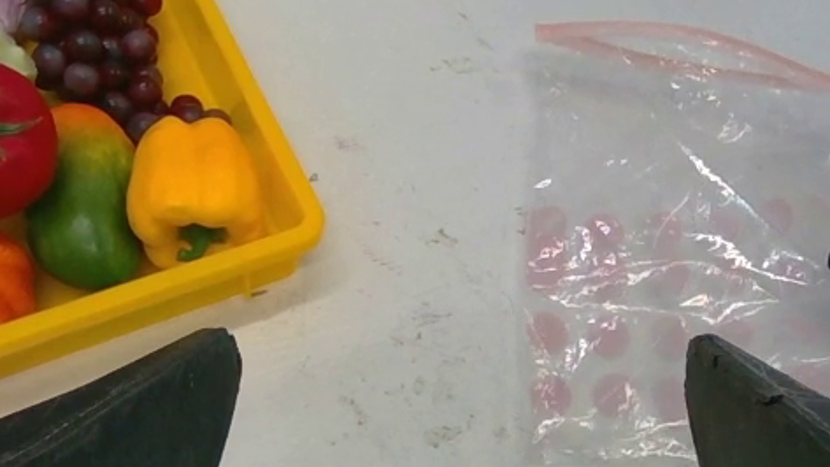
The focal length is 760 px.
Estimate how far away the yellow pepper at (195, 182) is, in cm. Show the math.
Real span: about 7.0 cm
Opposite edges: (127, 205), (253, 163)
Span in the image = sqrt((253 - 127)^2 + (205 - 163)^2) = 133 px
Depth = focal length * real span / span in the image = 760 * 7.0 / 133 = 40.0 cm
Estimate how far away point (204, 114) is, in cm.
47.3
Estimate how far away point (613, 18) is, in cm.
65.7
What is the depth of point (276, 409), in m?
0.425
